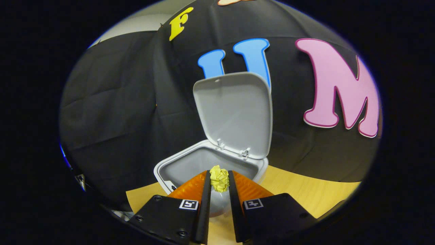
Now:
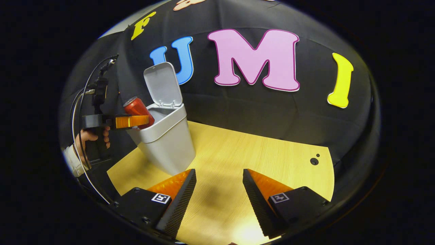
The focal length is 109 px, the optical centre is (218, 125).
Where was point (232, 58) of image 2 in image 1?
[335, 87]
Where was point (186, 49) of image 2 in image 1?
[260, 58]
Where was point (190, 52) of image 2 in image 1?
[266, 63]
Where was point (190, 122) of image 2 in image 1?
hidden
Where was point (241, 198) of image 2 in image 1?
out of view
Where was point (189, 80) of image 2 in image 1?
hidden
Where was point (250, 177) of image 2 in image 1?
on the gripper
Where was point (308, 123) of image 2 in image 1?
out of view
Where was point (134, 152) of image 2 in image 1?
hidden
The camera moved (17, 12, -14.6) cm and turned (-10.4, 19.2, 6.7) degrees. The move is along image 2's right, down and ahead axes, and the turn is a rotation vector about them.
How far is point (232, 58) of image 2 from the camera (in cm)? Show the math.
In image 1: (335, 87)
Lens distortion: too large to triangulate
Estimated depth ~ 34.3 cm
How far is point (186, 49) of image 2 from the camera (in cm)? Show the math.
In image 1: (260, 58)
Lens distortion: too large to triangulate
Estimated depth ~ 37.1 cm
